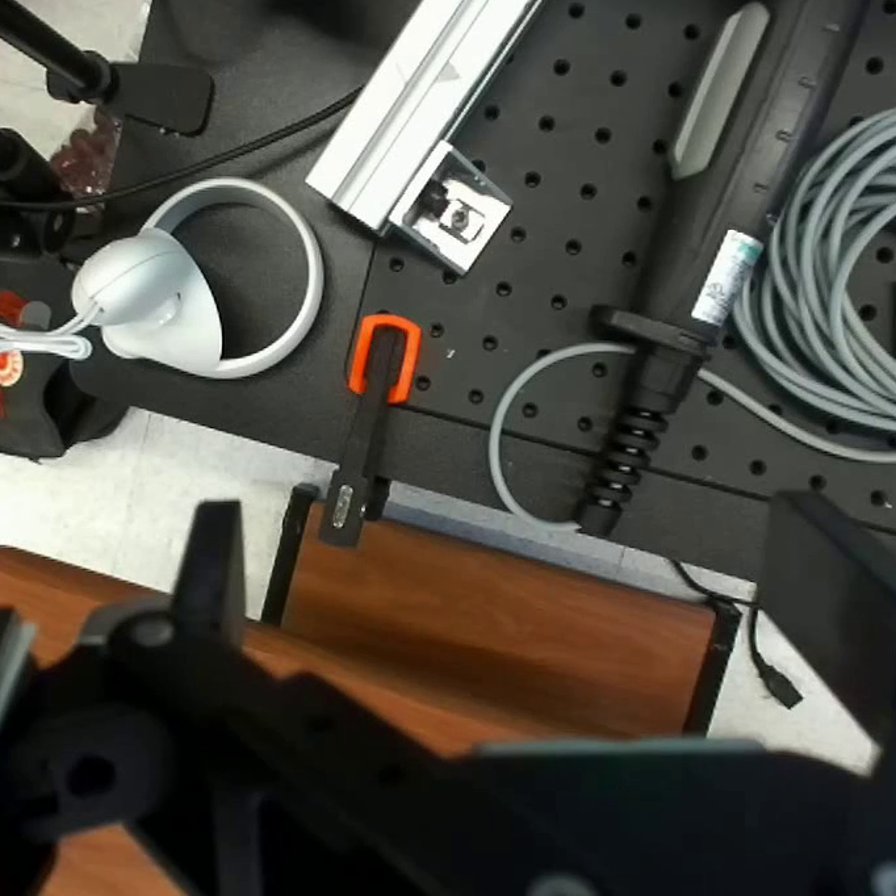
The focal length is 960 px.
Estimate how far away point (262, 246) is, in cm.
49.9
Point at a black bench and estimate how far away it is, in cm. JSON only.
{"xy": [582, 120], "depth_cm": 45.9}
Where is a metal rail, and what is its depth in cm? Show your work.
Position in the image: (438, 70)
Edge pixels: (395, 41), (477, 95)
Size in the image = √((477 - 395)² + (95 - 41)²) = 98 px
True size ≈ 4.6 cm
Distance from the camera = focal length × true size / size in the image = 960 × 4.6 / 98 = 45.1 cm
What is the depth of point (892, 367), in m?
0.415
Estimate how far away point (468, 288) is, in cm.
47.4
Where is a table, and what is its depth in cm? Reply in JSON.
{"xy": [45, 587], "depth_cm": 47.1}
